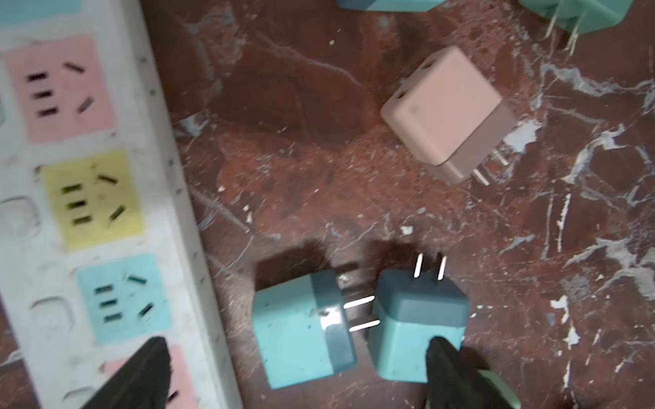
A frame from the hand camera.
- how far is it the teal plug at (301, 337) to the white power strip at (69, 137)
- 128 mm
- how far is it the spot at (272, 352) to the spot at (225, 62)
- 131 mm
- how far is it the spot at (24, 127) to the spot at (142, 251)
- 64 mm
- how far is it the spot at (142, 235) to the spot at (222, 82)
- 75 mm
